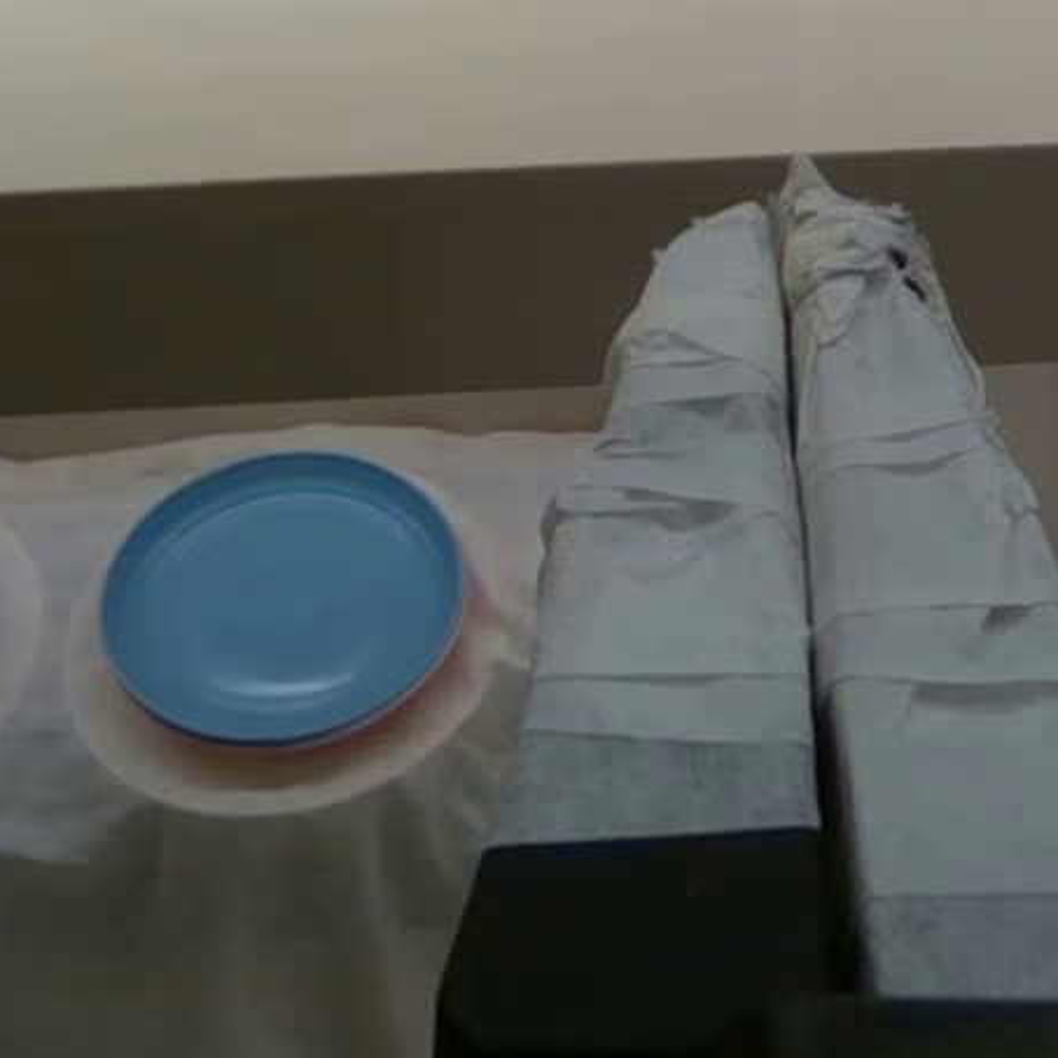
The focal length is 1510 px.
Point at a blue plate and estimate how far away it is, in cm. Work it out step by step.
Position in the image: (281, 601)
Endpoints: (103, 600), (461, 600)
Size in pixels = 461 - 103 = 358 px
True size ≈ 19.3 cm
Distance from the camera = focal length × true size / size in pixels = 1510 × 19.3 / 358 = 81.4 cm
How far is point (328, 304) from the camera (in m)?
0.48
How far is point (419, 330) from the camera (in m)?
0.49
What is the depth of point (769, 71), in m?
0.49
